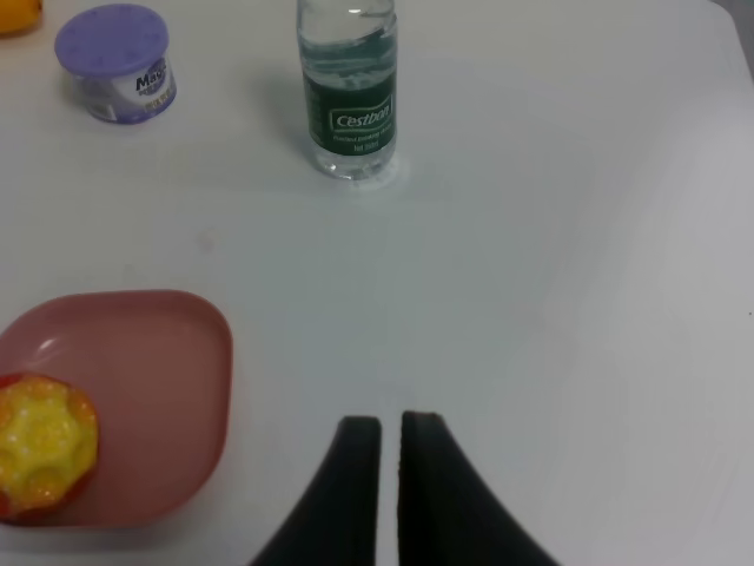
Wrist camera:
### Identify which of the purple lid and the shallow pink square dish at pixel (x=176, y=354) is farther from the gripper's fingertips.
The purple lid.

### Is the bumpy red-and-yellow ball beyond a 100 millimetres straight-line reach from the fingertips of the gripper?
Yes.

